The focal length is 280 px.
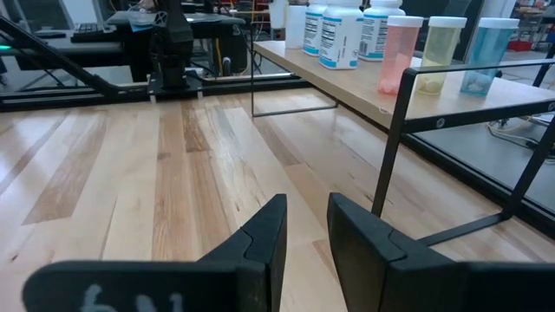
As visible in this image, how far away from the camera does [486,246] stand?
0.292 meters

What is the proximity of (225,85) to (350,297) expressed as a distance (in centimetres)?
70.8

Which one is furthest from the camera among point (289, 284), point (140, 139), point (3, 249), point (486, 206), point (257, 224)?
point (140, 139)

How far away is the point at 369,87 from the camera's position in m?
0.270

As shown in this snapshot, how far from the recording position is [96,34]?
42.54 inches

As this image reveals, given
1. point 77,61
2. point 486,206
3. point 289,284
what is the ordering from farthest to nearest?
point 77,61, point 486,206, point 289,284

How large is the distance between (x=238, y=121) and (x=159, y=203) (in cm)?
26.9

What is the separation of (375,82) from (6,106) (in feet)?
2.442

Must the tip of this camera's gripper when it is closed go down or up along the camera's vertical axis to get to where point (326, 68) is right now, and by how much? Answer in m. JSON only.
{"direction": "up", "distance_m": 0.127}

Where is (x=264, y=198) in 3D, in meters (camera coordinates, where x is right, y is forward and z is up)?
(-0.020, 0.354, -0.052)

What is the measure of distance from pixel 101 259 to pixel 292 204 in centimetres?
20.5

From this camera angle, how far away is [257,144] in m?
0.482

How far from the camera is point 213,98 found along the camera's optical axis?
68.9 cm

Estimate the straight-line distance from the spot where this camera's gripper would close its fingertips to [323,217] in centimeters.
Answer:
22.4

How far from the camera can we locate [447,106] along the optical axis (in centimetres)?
22.8

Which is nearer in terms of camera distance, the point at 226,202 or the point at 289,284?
the point at 289,284

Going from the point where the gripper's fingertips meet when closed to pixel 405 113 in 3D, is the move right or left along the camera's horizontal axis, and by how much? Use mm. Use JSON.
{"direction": "right", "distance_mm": 77}

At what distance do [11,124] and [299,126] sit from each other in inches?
21.77

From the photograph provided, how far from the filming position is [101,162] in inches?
16.52

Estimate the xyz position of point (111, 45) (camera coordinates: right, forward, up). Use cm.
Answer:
(-65.5, 108.1, 43.7)

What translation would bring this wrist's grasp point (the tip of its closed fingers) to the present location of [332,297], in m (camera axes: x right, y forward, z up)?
(0.034, 0.129, -0.101)

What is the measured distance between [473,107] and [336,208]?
0.203 metres

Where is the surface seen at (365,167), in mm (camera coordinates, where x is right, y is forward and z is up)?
(130, 424, -15)

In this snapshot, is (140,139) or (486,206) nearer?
(486,206)

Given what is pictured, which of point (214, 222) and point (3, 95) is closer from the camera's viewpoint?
point (214, 222)

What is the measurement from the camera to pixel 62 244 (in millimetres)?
279

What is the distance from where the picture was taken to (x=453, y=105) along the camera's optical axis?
0.231m
